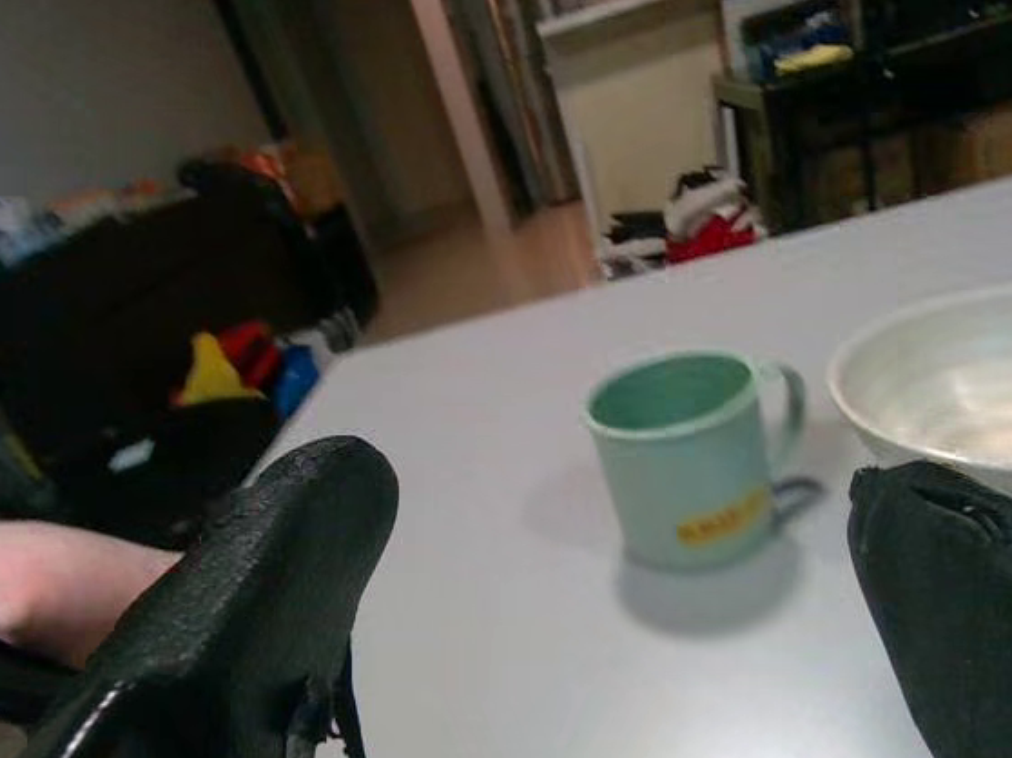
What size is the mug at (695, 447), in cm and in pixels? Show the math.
Real size: about 10.4 cm
Opposite edges: (695, 352), (695, 566)
Size in pixels = 566 - 352 = 214 px
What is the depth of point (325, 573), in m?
0.079
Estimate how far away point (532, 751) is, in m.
0.287
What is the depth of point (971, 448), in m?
0.345
